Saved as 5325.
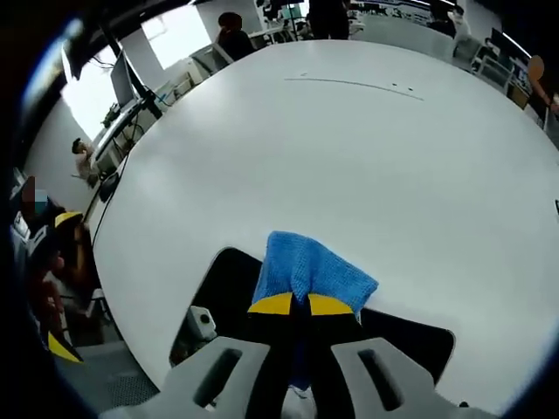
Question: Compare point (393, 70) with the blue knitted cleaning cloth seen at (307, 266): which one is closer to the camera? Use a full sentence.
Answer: Weighing point (393, 70) against the blue knitted cleaning cloth seen at (307, 266) for camera distance, the nearer is the blue knitted cleaning cloth seen at (307, 266).

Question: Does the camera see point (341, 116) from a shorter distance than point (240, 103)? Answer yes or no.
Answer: Yes.

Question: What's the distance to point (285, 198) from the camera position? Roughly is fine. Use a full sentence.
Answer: The camera is separated from point (285, 198) by 178 millimeters.

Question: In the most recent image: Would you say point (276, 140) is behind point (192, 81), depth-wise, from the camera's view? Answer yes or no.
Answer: No.

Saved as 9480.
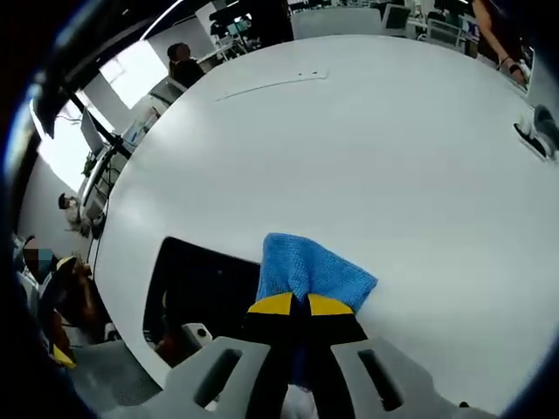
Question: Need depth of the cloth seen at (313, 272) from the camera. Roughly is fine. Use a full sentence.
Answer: The picture puts the cloth seen at (313, 272) at a depth of 117 millimeters.

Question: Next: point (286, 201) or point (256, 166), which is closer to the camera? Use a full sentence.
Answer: When point (286, 201) and point (256, 166) are compared by distance to the camera, the closer is point (286, 201).

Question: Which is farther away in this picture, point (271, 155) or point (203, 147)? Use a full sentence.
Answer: Between point (271, 155) and point (203, 147), the object deeper in the scene is point (203, 147).

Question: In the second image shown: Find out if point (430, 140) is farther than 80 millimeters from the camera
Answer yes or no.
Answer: Yes.

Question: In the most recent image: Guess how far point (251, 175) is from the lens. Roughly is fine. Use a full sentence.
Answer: The camera sees point (251, 175) at a depth of 206 millimeters.

